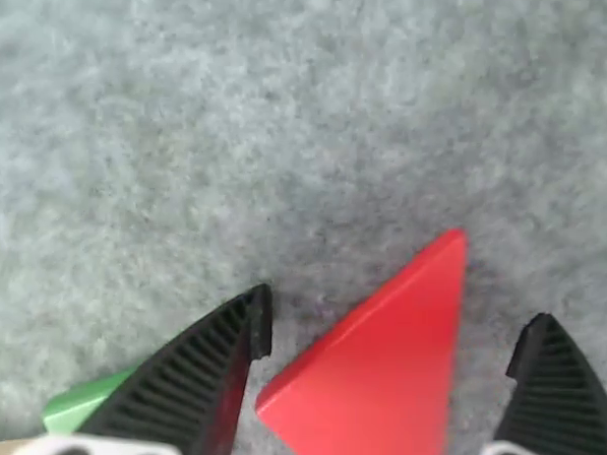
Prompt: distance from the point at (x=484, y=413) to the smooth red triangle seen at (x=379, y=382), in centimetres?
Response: I'd say 3.9 cm.

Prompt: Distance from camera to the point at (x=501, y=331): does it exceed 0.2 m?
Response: No.

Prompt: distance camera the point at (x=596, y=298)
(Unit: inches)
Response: It's about 5.2 in away.

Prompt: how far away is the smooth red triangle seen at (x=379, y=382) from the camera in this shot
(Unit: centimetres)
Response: About 13.0 cm from the camera.

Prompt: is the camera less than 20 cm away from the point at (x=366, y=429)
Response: Yes.

